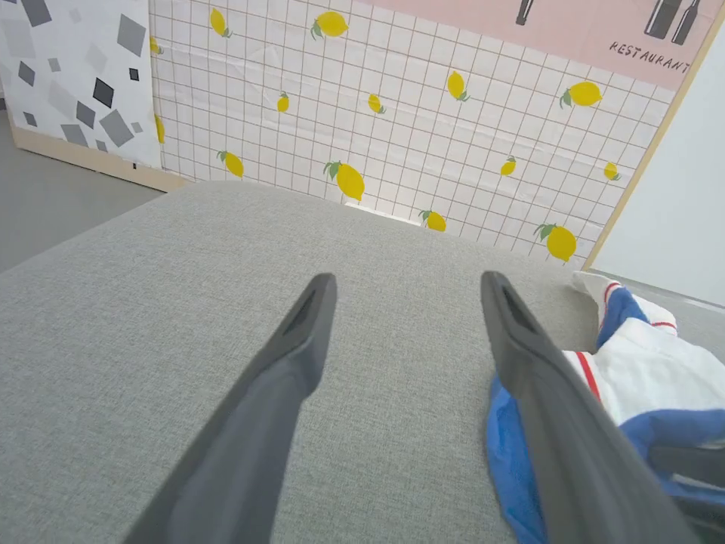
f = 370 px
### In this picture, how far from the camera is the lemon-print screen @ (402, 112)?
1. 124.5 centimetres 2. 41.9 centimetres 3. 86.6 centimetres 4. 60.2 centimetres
3

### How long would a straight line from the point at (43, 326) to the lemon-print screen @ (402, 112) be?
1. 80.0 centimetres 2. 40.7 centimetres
1

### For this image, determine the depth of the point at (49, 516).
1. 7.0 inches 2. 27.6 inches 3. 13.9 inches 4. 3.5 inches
1

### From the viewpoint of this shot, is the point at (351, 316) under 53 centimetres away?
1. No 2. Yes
2

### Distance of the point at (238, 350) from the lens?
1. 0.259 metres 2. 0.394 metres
1

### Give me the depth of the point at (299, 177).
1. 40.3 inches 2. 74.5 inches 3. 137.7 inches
1

